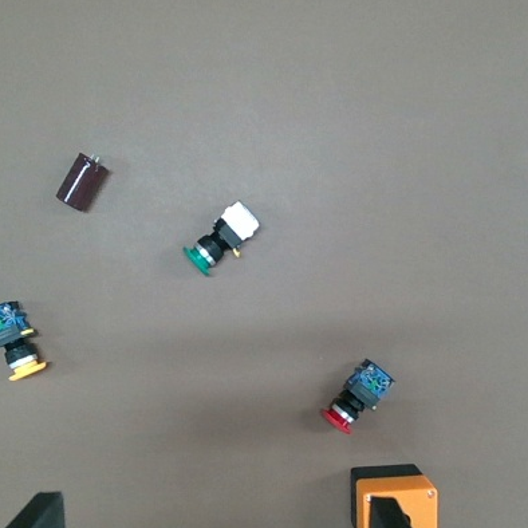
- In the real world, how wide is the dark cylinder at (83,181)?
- ~1.2 inches
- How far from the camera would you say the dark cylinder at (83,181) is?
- ~20.2 inches
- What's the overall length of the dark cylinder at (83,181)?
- ~2.1 inches
